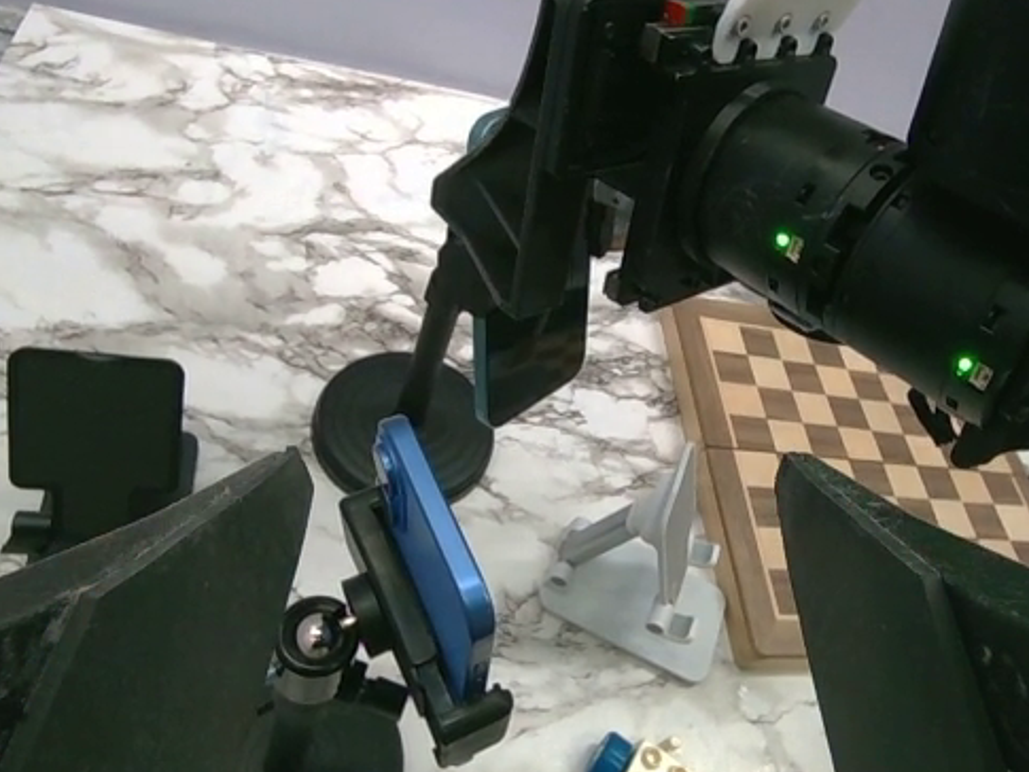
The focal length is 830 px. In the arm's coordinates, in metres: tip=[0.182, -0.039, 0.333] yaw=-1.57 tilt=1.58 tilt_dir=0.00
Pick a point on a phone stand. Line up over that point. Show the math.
Phone stand: pixel (624, 580)
Spot straight below the gripper: (412, 711)
Error right in the picture ≈ 0.141 m
Error up in the picture ≈ 0.147 m
Picture right, in the arm's axes = (cos(yaw), sin(yaw)) = (cos(-1.57), sin(-1.57)) = (0.001, -1.000)
Picture up, in the arm's axes = (-sin(yaw), cos(yaw)) = (1.000, 0.001)
Move = error right × picture right + error up × picture up = 0.141 × (0.001, -1.000) + 0.147 × (1.000, 0.001) = (0.147, -0.141) m
New position = tip + move = (0.182, -0.039) + (0.147, -0.141) = (0.329, -0.180) m
Distance to move = √(0.147² + (-0.141)²) = 0.204 m
Lined up to begin with (within 0.02 m)? 0.204 ≥ 0.02, so no
